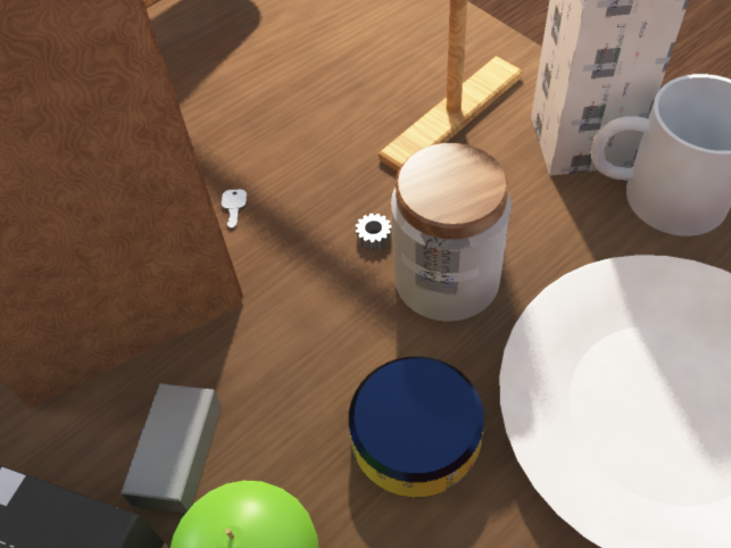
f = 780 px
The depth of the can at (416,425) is 47.6 cm.
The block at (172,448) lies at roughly 48.9 cm from the camera.
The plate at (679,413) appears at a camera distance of 50.2 cm.
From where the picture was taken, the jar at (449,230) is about 47.0 cm away.
